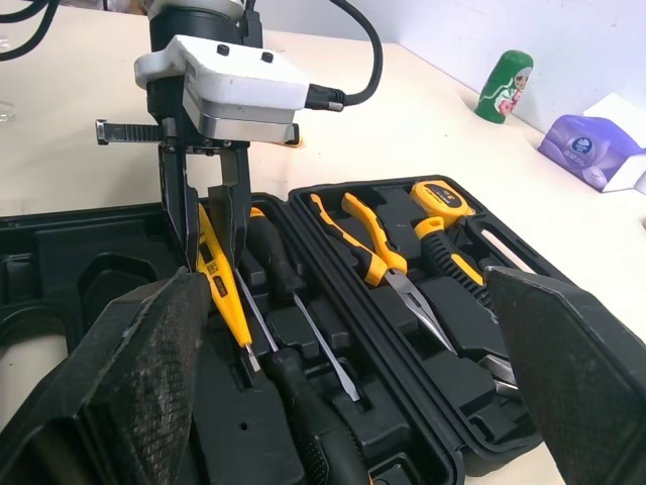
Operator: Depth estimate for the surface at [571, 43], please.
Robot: 25.1 in
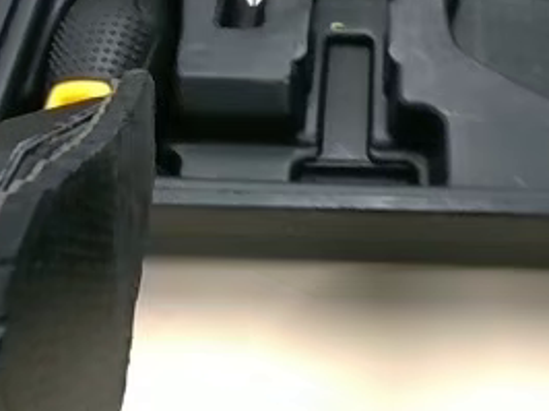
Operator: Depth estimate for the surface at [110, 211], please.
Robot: 3.2 in
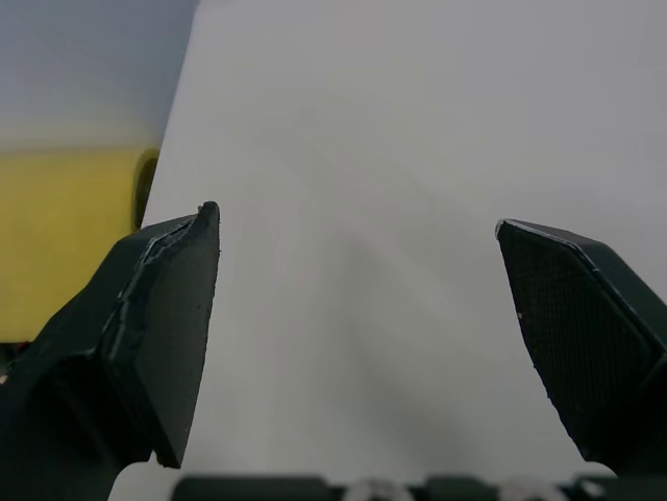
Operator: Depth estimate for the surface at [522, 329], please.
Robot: 3.5 in
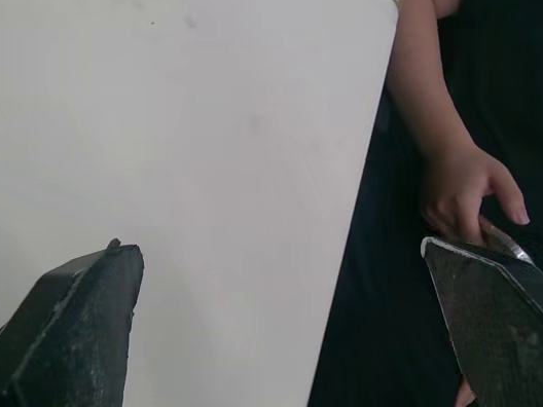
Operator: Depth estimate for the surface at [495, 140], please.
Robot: 20.7 in
